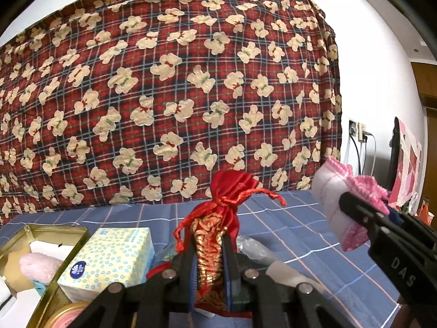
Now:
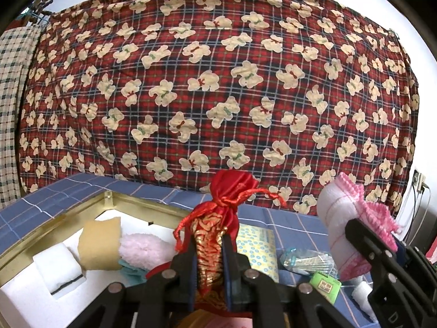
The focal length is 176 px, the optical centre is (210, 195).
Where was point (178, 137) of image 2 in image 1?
[77, 160]
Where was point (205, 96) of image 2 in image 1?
[89, 115]
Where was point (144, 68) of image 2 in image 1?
[41, 105]
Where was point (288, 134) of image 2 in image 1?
[175, 124]
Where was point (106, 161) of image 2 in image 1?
[34, 198]
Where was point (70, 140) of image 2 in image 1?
[4, 187]
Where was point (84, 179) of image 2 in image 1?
[20, 220]
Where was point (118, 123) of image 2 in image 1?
[32, 161]
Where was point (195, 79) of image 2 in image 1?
[79, 102]
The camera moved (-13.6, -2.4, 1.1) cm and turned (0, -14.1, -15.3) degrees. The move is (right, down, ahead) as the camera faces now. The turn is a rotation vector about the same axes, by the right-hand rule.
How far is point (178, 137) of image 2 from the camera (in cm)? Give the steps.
In image 1: (77, 160)
Lens distortion: too large to triangulate
Depth ≈ 41.5 cm
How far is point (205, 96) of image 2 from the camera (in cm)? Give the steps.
In image 1: (89, 115)
Lens distortion: too large to triangulate
Depth ≈ 36.6 cm
